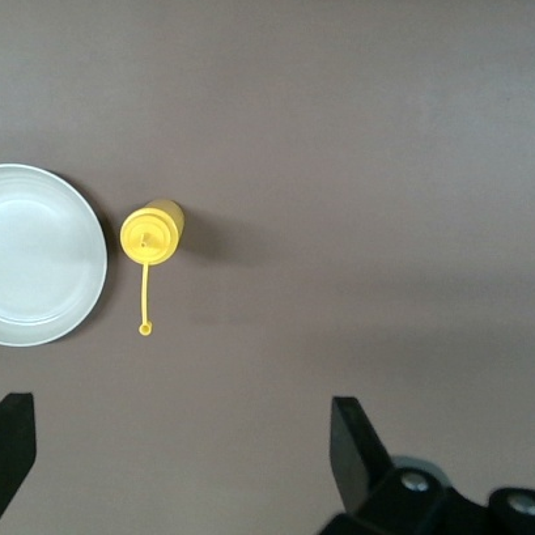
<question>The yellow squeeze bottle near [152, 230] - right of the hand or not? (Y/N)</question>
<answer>N.</answer>
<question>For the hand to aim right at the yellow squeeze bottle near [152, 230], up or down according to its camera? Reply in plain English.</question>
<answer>Up.</answer>
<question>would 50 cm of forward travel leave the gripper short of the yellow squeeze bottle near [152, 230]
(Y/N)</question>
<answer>N.</answer>
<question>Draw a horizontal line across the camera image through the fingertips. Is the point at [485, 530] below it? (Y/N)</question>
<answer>Y.</answer>
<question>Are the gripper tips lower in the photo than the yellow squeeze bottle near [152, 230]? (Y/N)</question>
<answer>Y.</answer>
